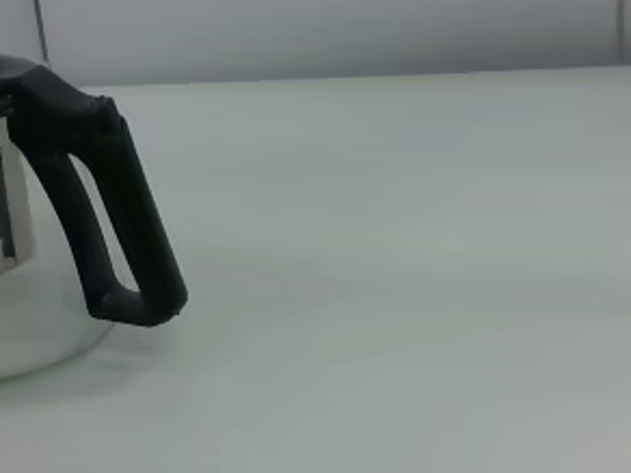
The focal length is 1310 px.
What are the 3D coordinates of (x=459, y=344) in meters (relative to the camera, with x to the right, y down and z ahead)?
(0.055, 0.042, 0.519)

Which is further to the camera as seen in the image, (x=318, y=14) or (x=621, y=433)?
(x=318, y=14)

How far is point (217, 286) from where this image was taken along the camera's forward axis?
1.922 feet

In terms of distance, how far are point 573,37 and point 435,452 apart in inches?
18.50

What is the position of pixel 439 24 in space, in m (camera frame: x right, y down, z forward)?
(0.079, -0.136, 0.866)

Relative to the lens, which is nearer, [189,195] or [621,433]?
[621,433]

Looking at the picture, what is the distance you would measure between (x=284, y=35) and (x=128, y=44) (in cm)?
10.9

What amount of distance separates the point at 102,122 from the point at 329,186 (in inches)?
9.19

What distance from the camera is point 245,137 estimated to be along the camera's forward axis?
78.2 centimetres

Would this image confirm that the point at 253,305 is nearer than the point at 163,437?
No

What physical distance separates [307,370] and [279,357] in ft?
0.057

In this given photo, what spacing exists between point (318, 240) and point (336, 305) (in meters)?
0.073

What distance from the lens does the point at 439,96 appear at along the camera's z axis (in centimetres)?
82.5

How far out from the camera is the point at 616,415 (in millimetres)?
464

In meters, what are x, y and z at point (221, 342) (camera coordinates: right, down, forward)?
(-0.038, 0.043, 0.535)

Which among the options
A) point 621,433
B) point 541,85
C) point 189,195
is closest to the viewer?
point 621,433

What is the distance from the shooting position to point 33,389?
50.9 centimetres

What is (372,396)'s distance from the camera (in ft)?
1.593

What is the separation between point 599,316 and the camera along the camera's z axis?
0.532m

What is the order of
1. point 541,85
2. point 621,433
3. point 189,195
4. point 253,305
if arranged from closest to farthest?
point 621,433 < point 253,305 < point 189,195 < point 541,85

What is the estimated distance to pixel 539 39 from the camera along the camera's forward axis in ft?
2.826

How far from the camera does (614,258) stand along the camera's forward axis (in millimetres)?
583
